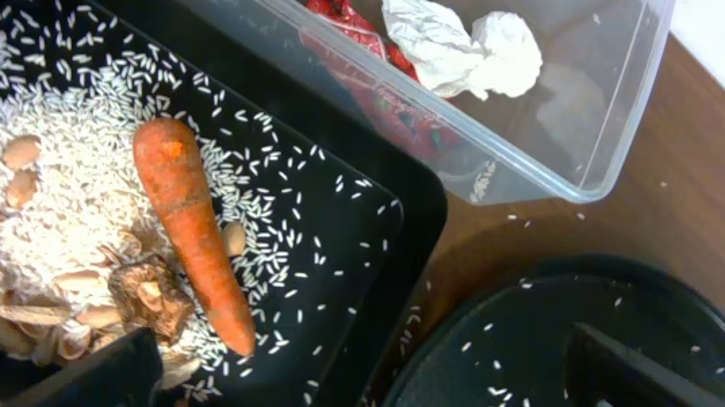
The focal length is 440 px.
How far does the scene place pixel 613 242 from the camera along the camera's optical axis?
334 millimetres

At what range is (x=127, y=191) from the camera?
0.754 feet

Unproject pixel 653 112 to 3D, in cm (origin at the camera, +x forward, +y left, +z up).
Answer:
(37.1, -25.0, 7.8)

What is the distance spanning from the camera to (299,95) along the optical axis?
0.238 metres

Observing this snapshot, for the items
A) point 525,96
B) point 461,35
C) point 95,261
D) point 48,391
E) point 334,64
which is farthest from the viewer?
point 525,96

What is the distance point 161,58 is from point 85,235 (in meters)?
0.107

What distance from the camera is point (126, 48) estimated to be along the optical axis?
0.245 metres

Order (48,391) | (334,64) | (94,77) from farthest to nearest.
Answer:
(94,77) → (334,64) → (48,391)

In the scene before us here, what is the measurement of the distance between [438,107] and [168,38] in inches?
6.36

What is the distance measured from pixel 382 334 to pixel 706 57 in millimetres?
403

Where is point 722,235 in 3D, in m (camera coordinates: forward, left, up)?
(0.372, -0.309, -0.028)

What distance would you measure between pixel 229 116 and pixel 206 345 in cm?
12.8

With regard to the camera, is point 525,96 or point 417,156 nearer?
point 417,156

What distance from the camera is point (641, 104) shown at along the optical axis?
0.732ft

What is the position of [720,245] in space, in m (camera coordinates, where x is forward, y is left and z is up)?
(0.369, -0.304, -0.036)

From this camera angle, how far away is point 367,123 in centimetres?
25.0

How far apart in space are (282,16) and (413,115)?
0.072m

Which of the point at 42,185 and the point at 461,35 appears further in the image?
the point at 461,35

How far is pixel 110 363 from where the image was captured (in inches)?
3.11

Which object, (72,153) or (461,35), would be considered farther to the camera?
(461,35)

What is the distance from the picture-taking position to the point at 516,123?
31.3cm

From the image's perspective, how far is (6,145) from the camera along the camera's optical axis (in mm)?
217

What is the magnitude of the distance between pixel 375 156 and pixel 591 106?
0.126 m
